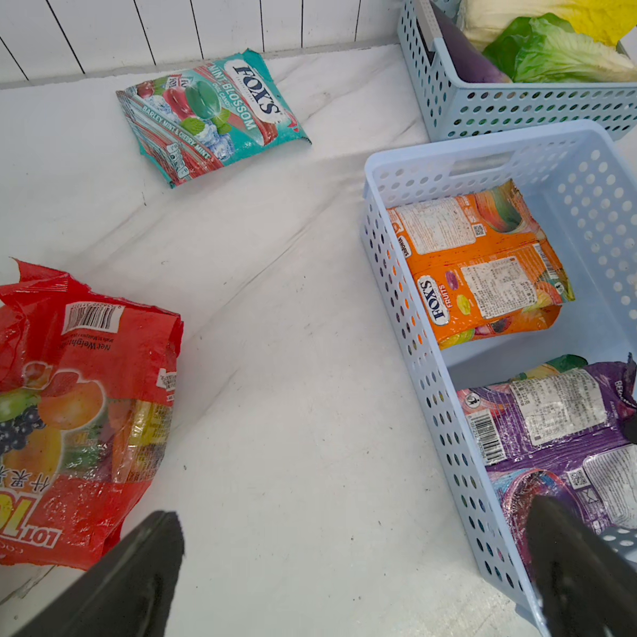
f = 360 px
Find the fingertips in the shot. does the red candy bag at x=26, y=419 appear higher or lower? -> higher
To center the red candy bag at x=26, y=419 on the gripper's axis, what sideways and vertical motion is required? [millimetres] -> 184 mm left, then 58 mm down
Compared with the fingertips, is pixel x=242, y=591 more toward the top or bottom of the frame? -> bottom
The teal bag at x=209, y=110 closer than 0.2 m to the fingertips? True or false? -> false
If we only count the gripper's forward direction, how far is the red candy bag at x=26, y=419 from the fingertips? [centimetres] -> roughly 10.4 cm
